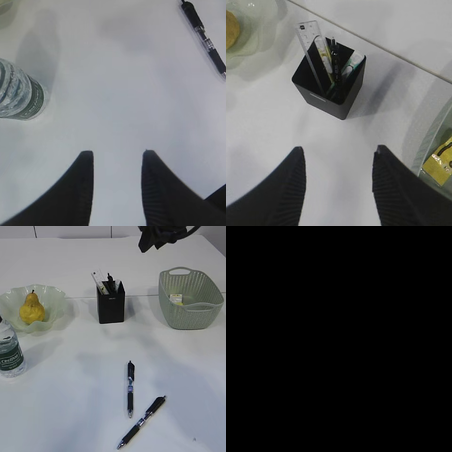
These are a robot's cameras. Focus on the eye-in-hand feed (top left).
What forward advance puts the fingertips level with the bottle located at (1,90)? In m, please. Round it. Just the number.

0.12

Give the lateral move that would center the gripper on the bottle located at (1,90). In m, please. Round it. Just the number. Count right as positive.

-0.11

